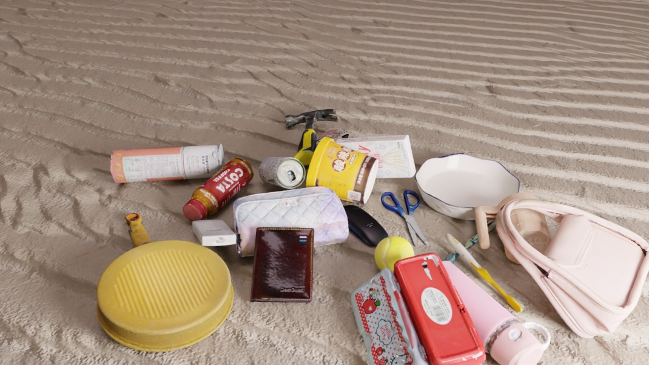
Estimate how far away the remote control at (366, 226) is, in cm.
102.8
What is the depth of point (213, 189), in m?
1.044
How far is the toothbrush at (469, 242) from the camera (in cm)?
100.0
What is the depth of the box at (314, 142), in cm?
123.8
